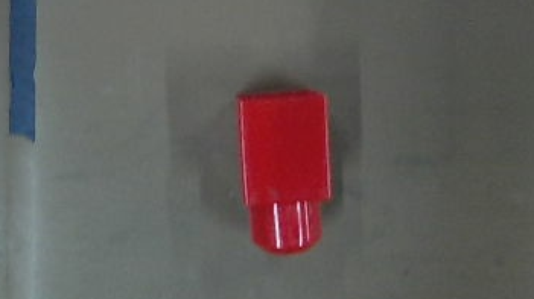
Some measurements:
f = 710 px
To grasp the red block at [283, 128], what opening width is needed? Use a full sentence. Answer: From the image, the width of the red block at [283, 128] is estimated at 30mm.
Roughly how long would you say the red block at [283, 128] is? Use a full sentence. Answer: End to end, the red block at [283, 128] spans about 57mm.
